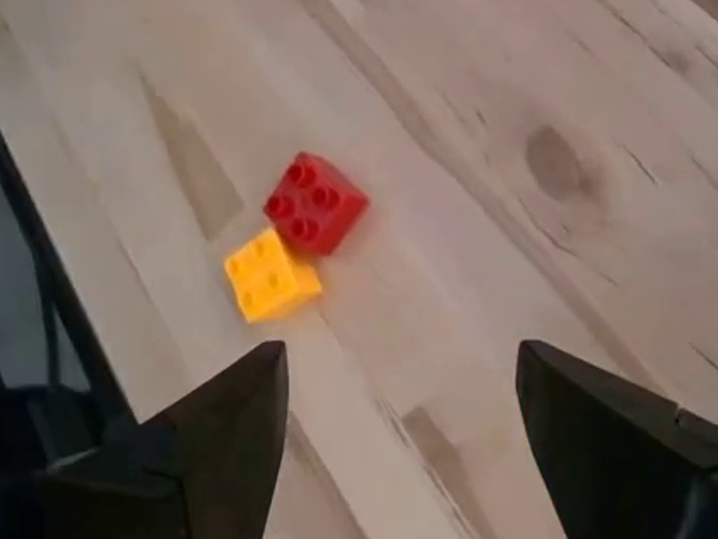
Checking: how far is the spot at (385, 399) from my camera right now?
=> 232 mm.
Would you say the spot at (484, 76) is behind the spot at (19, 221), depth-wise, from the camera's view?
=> no
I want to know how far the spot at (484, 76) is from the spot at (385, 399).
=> Just about 136 mm.
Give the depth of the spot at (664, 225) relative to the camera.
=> 183 mm or so.
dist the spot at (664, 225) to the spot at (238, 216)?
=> Roughly 185 mm in a straight line.
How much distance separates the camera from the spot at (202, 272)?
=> 286 mm from the camera.
